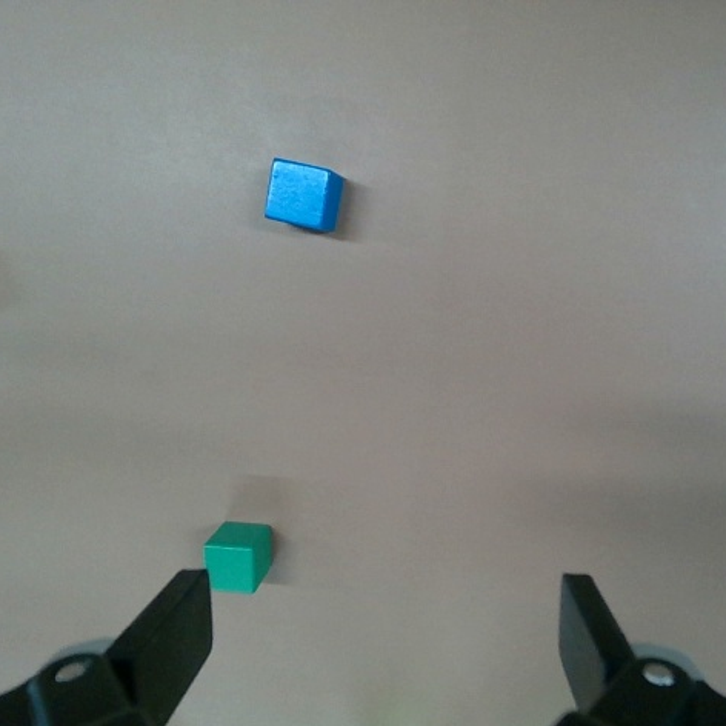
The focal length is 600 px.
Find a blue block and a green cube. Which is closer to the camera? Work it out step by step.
Blue block: pixel (306, 193), depth ≈ 48.7 cm
Green cube: pixel (240, 546), depth ≈ 56.4 cm
Comparison: 48.7 < 56.4
Closer: blue block
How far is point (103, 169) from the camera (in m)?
0.55
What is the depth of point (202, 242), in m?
0.55
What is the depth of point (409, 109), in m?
0.52
